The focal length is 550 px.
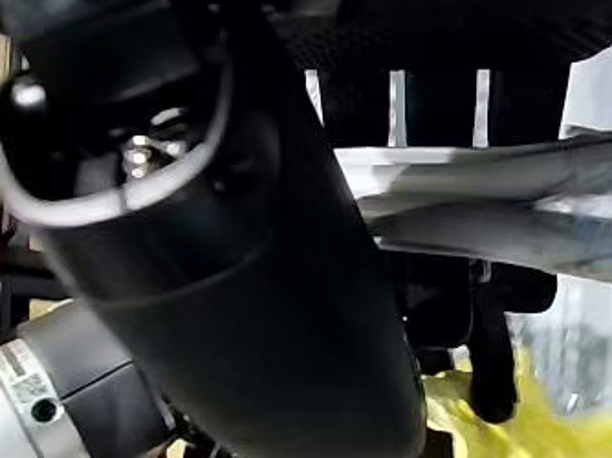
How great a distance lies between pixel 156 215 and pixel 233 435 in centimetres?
3.7

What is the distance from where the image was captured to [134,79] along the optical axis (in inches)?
2.23

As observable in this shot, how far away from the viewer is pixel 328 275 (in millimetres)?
62

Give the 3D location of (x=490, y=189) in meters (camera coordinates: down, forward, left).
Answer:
(-0.007, 0.097, -0.033)

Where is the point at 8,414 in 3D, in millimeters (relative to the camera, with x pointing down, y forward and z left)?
(52, 170, 82)

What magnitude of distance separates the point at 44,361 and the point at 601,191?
0.160 metres

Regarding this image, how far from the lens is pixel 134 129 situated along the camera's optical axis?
5.8 centimetres

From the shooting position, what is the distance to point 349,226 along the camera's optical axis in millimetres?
65

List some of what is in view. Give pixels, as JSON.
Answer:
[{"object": "yellow leaf", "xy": [565, 457]}]

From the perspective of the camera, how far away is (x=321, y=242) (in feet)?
0.199

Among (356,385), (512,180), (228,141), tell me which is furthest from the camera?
(512,180)

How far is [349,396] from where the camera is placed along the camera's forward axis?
0.073 meters

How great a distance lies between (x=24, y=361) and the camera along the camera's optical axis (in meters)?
0.177

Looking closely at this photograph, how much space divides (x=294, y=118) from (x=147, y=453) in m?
0.149

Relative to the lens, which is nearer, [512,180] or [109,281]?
[109,281]

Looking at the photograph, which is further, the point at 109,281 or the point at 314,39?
the point at 314,39

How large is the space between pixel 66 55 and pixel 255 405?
0.043m

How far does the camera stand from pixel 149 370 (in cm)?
6.8
